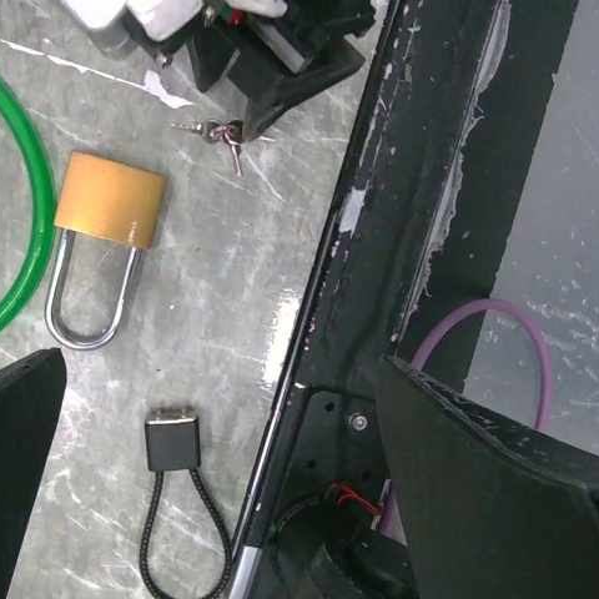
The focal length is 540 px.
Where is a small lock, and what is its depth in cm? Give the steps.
Position in the image: (111, 194)
Edges: (73, 349), (119, 163)
Size in the image = √((119 − 73)² + (349 − 163)²) = 192 px
Physical size ≈ 11.4 cm
Depth = focal length × physical size / size in the image = 540 × 11.4 / 192 = 32.1 cm
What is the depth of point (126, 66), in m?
0.322
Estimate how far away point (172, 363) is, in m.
0.345
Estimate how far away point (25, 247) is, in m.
0.323
